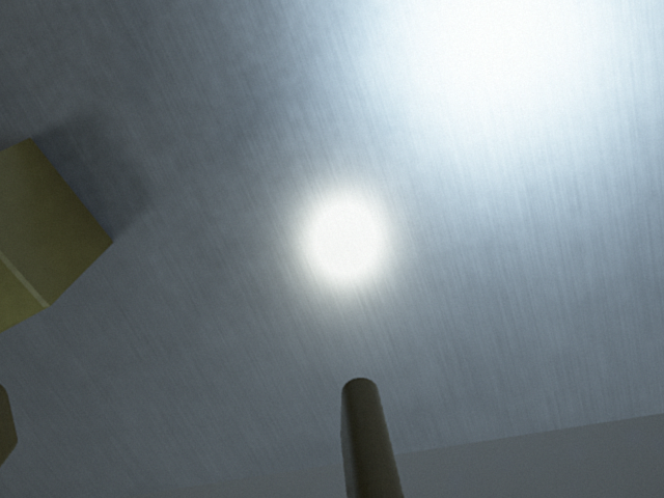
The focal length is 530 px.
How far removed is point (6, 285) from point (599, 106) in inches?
9.27

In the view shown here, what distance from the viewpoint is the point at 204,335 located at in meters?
0.274

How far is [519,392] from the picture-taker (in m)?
0.273

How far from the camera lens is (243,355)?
0.277 metres

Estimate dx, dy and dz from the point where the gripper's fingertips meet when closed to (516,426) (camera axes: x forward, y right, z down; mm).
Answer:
(141, 137, 48)

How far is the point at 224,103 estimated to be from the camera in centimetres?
21.7

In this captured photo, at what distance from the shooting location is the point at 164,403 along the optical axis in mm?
299

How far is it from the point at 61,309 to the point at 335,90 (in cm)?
18.4

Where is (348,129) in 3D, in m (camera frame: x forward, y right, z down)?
(0.218, 0.006, -0.049)

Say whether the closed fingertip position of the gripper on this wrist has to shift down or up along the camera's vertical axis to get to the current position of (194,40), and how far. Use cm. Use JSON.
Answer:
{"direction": "up", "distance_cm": 12.6}

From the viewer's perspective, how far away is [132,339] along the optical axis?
0.916 feet

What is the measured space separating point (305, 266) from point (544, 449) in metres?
1.328

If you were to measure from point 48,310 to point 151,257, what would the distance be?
0.073 meters

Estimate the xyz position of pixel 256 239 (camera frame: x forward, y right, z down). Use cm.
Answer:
(24.5, -3.5, -0.5)

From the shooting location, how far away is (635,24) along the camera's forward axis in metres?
0.194

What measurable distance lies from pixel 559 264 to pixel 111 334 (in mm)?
225

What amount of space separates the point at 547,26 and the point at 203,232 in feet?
0.534

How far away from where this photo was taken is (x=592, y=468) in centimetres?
137.4

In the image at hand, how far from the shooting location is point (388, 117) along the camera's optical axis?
0.705 ft

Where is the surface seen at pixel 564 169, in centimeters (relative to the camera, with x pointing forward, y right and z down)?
(21.9, 9.3, -3.2)

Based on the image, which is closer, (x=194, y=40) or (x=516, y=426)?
(x=194, y=40)
